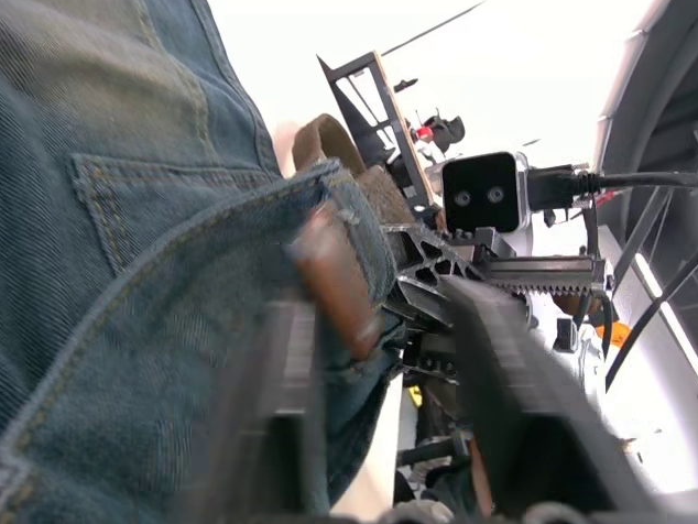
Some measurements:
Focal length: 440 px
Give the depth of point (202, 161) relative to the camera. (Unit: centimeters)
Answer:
Approximately 20.1 cm
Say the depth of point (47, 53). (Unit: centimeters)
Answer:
Approximately 13.4 cm
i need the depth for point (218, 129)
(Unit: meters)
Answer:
Approximately 0.226 m
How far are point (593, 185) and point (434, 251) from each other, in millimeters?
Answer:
Approximately 116 mm
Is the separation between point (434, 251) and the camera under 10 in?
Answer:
Yes
